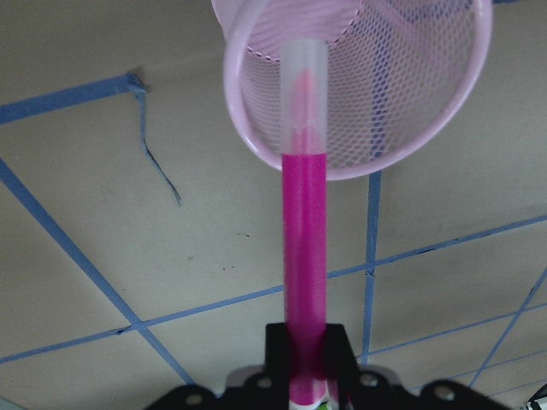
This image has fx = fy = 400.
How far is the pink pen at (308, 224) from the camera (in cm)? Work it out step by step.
Actual size ≈ 1.4 cm
Edges: (284, 224), (326, 224)
Size in pixels = 326 - 284 = 42 px
Distance = focal length · actual size / size in pixels = 400 · 1.4 / 42 = 13.3 cm
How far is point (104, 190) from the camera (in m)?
0.266
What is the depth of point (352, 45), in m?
0.205
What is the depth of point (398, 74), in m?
0.172
